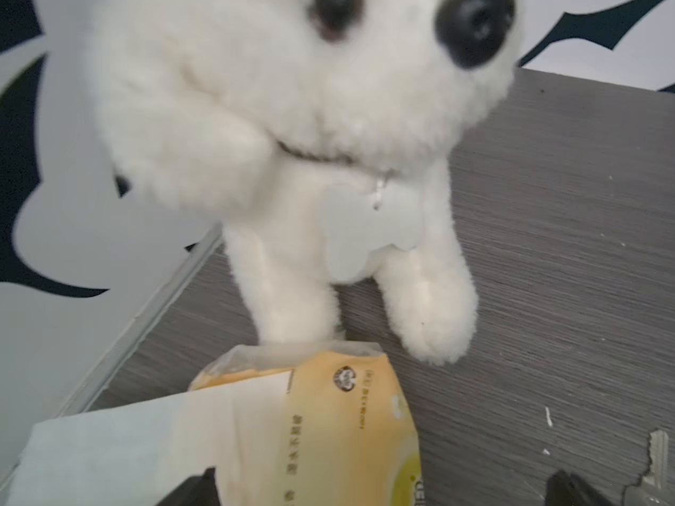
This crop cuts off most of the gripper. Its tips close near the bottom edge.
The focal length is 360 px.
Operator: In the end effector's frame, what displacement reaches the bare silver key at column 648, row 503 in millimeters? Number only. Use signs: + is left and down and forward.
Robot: (-131, 71, 48)
